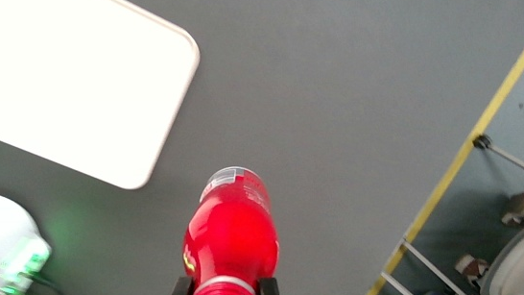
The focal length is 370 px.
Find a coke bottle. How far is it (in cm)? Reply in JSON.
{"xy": [228, 262], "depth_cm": 15.4}
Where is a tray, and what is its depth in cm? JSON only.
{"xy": [50, 63], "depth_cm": 52.7}
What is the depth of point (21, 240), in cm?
58.7
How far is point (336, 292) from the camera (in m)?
0.725
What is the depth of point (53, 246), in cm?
61.8
